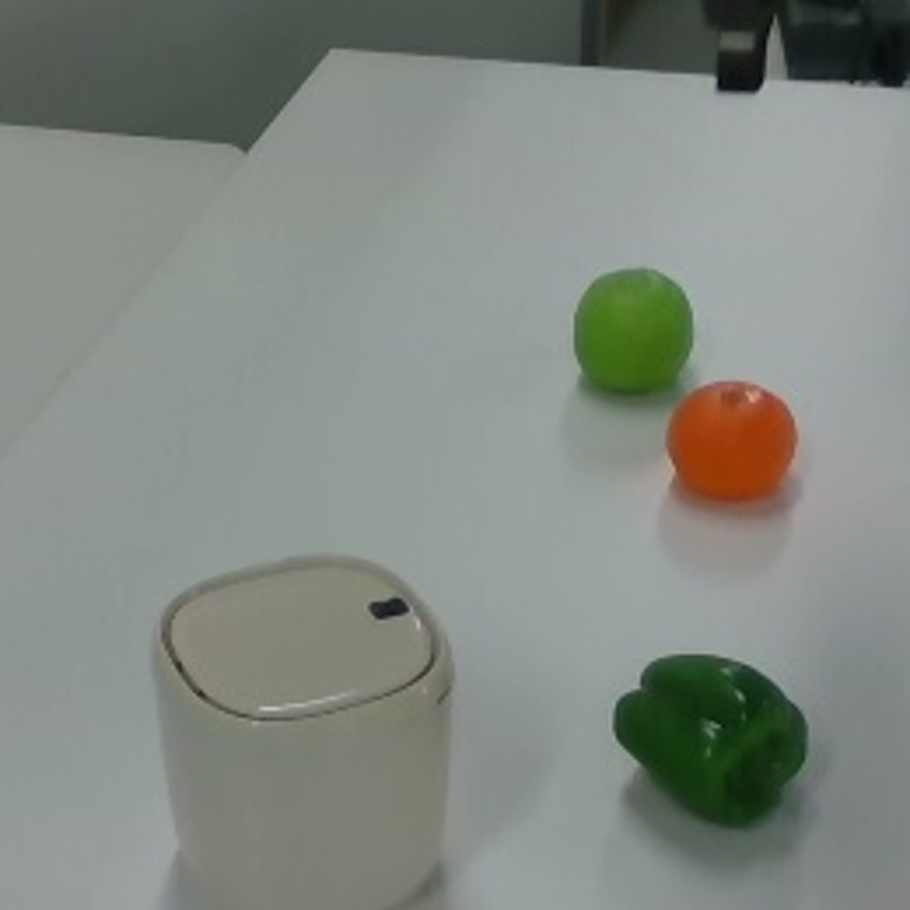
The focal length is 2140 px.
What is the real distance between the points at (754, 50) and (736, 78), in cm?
1.5
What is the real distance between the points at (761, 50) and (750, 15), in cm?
4.2
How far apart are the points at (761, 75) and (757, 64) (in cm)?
0.6
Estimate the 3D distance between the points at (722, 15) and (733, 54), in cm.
3.2
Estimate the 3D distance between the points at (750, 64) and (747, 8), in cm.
4.7
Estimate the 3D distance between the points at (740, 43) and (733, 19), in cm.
2.8
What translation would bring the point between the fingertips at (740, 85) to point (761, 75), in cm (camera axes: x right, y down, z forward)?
0.7, -0.2, -1.4
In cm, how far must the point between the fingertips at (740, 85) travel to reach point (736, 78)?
1.7
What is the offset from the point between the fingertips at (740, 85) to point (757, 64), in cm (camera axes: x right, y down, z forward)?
0.5, -0.6, -1.7
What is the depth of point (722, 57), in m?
1.07
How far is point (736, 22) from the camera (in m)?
1.03
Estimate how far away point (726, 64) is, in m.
1.06
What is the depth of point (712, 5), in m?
1.02
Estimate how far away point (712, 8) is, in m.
1.02
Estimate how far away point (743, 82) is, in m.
1.07
